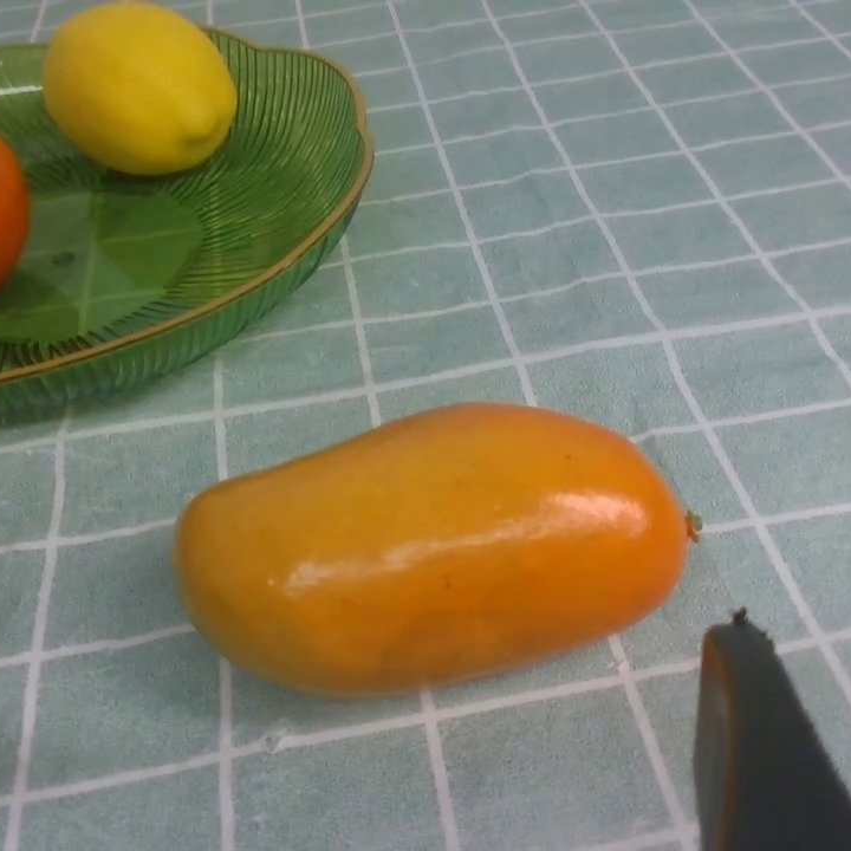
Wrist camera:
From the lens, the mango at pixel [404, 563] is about 227 mm away.
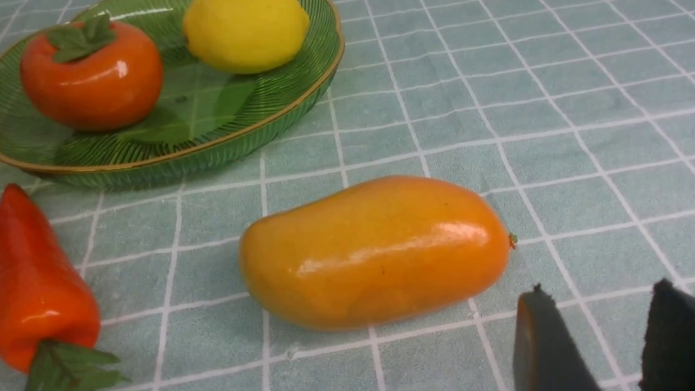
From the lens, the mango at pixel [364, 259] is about 226 mm away.
